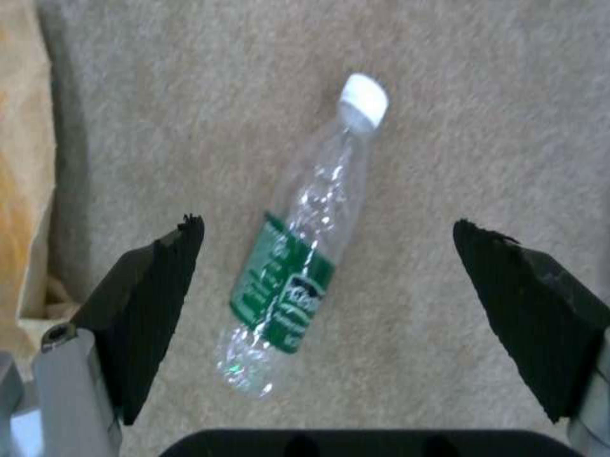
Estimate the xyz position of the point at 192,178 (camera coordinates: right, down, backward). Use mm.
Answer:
(-88, -31, -240)

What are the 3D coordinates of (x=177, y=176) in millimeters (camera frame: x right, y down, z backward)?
(-99, -32, -239)

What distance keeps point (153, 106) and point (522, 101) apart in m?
0.29

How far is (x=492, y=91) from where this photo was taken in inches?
9.75

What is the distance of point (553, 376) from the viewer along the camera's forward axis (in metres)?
0.08

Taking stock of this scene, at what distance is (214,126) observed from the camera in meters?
0.24

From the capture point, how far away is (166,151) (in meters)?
0.24

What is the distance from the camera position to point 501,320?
98 millimetres

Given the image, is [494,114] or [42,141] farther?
[494,114]

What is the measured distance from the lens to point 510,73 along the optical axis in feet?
0.81

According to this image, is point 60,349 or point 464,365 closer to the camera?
point 60,349

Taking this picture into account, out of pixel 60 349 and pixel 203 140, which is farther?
pixel 203 140

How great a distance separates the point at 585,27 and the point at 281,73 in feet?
0.80

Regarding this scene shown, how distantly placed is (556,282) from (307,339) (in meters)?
0.20

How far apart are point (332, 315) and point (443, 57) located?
179mm

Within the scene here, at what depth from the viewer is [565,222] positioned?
26.5 centimetres

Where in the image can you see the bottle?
(298, 270)

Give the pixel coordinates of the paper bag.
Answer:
(22, 184)

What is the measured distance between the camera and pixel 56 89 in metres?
0.23
